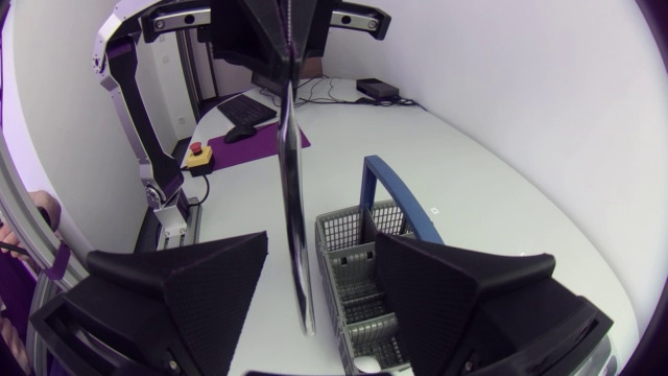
Point (438, 99) is it farther from camera than the basket at (359, 260)? Yes.
the depth at point (485, 91) (inches)? 24.1 inches.
How far is point (517, 93) from me, looking through this camera (inches)? 19.5 inches.
